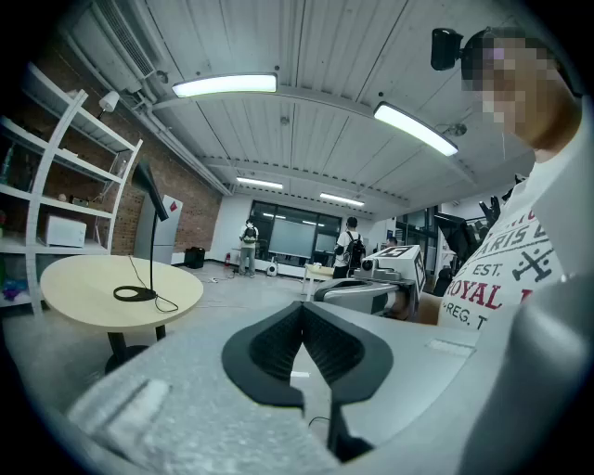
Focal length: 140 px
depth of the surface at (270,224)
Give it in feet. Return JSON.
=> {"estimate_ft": 15.7}
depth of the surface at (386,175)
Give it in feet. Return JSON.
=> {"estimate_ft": 7.8}
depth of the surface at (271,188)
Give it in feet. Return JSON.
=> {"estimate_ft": 14.5}
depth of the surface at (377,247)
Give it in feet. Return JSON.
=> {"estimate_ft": 15.4}
